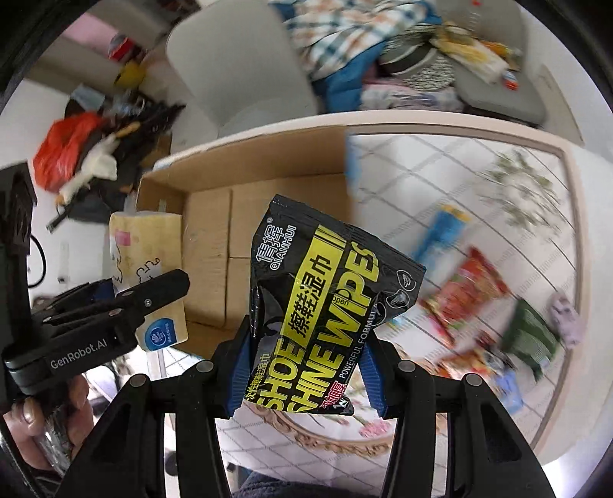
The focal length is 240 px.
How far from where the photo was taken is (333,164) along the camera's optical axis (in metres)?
0.253

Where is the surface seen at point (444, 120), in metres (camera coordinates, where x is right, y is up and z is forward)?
(0.191, 0.192, 0.238)

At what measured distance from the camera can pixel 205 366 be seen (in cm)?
7.6

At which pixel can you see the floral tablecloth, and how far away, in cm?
(479,192), 22.9 cm

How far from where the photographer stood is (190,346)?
26.9 centimetres

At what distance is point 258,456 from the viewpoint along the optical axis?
31.1cm

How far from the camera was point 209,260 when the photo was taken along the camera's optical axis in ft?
1.117

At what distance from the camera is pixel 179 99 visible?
4.762 ft

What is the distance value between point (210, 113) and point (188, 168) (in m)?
0.574

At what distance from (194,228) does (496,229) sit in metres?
0.442

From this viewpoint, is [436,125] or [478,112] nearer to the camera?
[436,125]

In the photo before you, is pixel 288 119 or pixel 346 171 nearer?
pixel 346 171

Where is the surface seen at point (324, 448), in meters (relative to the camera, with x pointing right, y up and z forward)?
(0.030, -0.288, 0.276)

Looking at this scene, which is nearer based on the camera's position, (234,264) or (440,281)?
(440,281)

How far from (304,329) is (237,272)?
24.4cm

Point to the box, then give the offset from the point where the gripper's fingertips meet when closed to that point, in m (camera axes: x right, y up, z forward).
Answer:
(207,245), offset (-0.152, 0.059, 0.214)

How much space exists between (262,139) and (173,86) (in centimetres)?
236.9

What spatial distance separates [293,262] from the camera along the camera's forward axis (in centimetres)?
9.7

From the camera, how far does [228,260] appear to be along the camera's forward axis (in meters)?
0.330
